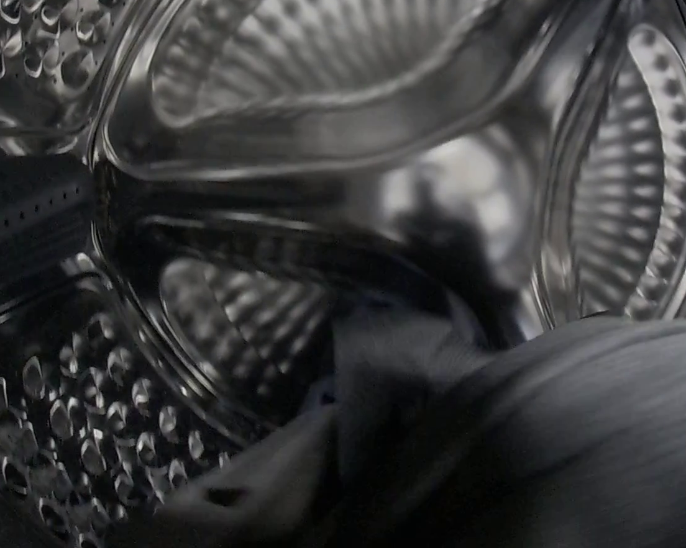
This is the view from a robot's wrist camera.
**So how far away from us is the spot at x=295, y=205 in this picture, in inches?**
Close to 7.3 inches.

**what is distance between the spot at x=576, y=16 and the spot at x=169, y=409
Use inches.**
Looks like 15.1 inches.

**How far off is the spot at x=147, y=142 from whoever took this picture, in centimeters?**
Around 20.3 centimeters.

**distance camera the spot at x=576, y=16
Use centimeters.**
Its depth is about 12.5 centimeters.

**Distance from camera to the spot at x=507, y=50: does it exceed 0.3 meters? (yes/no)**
no

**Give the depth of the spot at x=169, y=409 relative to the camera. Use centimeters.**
Maybe 23.0 centimeters.

